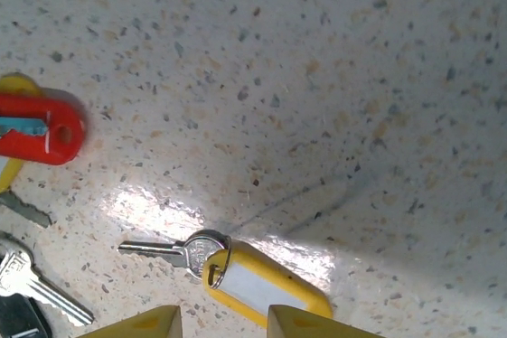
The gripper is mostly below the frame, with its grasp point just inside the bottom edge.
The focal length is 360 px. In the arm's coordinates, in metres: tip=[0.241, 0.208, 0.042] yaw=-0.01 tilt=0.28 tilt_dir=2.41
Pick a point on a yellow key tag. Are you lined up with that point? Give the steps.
Yellow key tag: pixel (247, 282)
Where the gripper would land: (241, 272)
Error right in the picture ≈ 0.002 m
Error up in the picture ≈ -0.004 m
Picture right, in the arm's axes = (cos(yaw), sin(yaw)) = (cos(-0.01), sin(-0.01)) = (1.000, -0.010)
Picture up, in the arm's axes = (-sin(yaw), cos(yaw)) = (0.010, 1.000)
Move = error right * picture right + error up * picture up = 0.002 * (1.000, -0.010) + (-0.004) * (0.010, 1.000) = (0.002, -0.004) m
Target = tip + move = (0.241, 0.208) + (0.002, -0.004) = (0.243, 0.204) m
Length of the move = sqrt(0.002^2 + (-0.004)^2) = 0.004 m
Lined up (within 0.02 m)? 0.004 < 0.02, so yes
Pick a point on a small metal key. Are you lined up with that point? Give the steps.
Small metal key: pixel (188, 255)
Where the gripper would land: (241, 272)
Error right in the picture ≈ -0.019 m
Error up in the picture ≈ 0.003 m
Picture right, in the arm's axes = (cos(yaw), sin(yaw)) = (cos(-0.01), sin(-0.01)) = (1.000, -0.010)
Picture up, in the arm's axes = (-sin(yaw), cos(yaw)) = (0.010, 1.000)
Move = error right * picture right + error up * picture up = -0.019 * (1.000, -0.010) + 0.003 * (0.010, 1.000) = (-0.019, 0.003) m
Target = tip + move = (0.241, 0.208) + (-0.019, 0.003) = (0.222, 0.211) m
Length of the move = sqrt((-0.019)^2 + 0.003^2) = 0.019 m
Lined up (within 0.02 m)? 0.019 < 0.02, so yes
